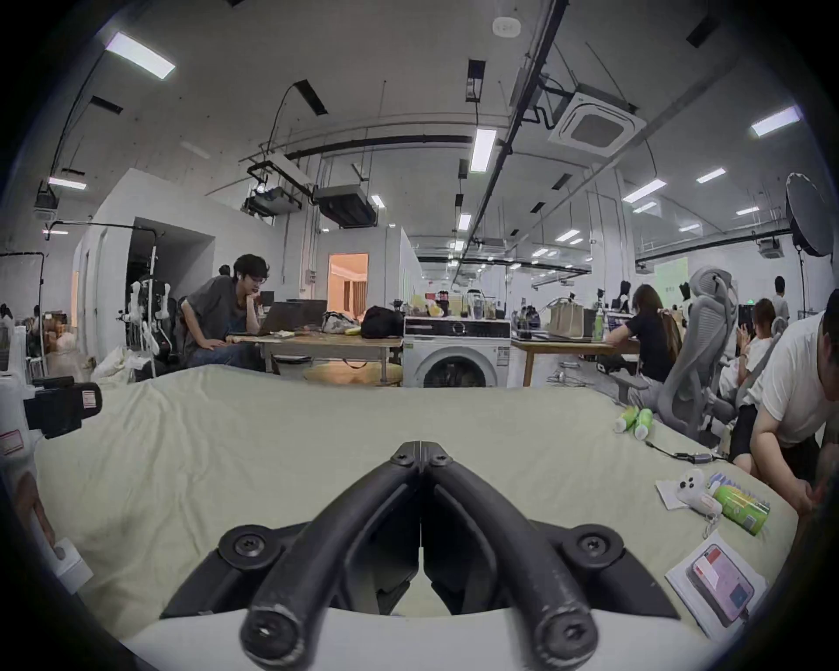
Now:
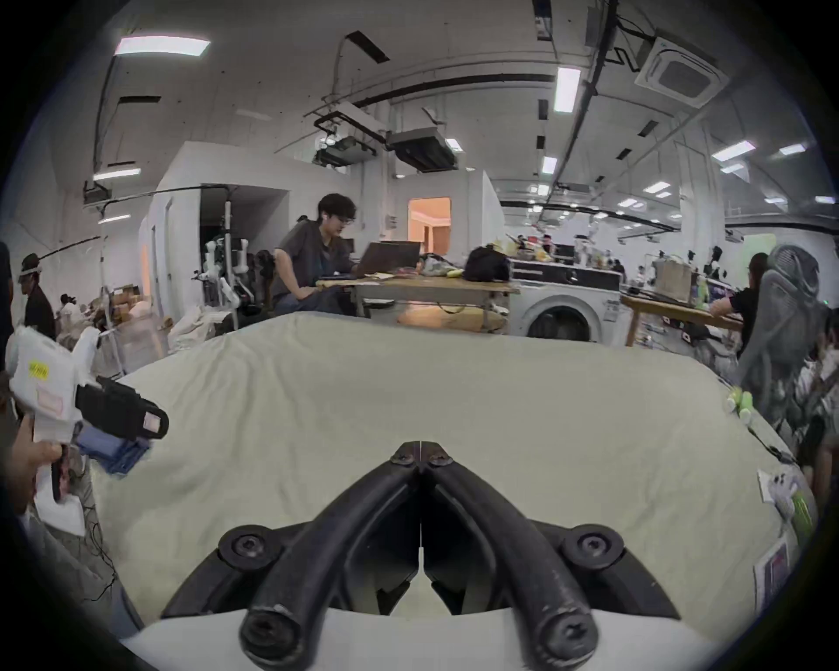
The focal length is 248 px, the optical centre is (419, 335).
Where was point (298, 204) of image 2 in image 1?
[222, 252]
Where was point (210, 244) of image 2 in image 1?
[135, 285]
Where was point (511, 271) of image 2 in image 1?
[404, 327]
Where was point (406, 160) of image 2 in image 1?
[329, 215]
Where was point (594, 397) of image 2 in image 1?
[460, 436]
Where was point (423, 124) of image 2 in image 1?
[348, 180]
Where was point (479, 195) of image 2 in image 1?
[397, 251]
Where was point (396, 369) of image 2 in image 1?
[283, 419]
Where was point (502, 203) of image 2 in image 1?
[420, 259]
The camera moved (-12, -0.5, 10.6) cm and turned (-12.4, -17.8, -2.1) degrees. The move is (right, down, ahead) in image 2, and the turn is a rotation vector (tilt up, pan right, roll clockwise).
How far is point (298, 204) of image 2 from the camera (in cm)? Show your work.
Same point in image 1: (222, 252)
Lens distortion: too large to triangulate
Depth by eye ≈ 422.1 cm
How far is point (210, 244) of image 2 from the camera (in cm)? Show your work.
Same point in image 1: (135, 285)
Lens distortion: too large to triangulate
Depth by eye ≈ 198.6 cm
